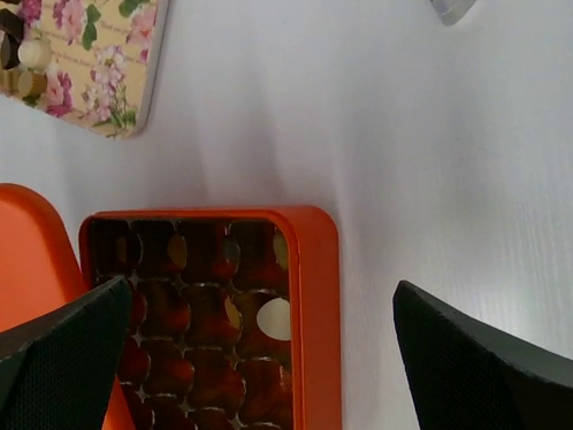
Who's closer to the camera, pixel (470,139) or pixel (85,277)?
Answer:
pixel (470,139)
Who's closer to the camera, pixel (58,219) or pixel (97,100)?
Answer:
pixel (58,219)
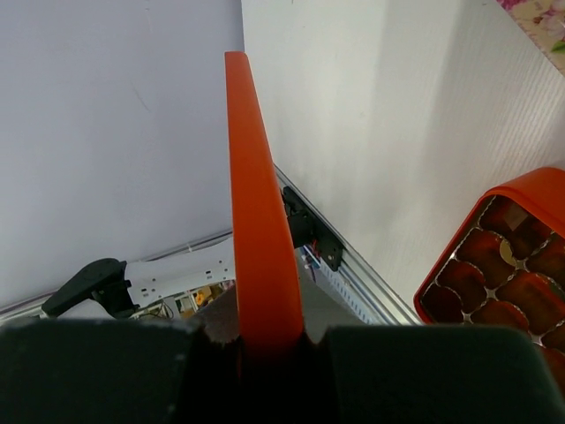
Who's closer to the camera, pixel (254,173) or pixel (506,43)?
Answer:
pixel (254,173)
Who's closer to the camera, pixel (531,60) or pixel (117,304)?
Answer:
pixel (531,60)
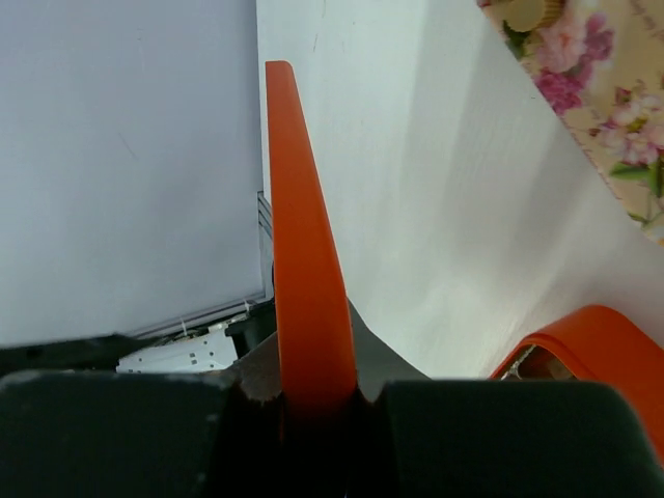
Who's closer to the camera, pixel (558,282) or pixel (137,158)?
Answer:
pixel (558,282)
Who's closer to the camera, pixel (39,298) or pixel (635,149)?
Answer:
pixel (635,149)
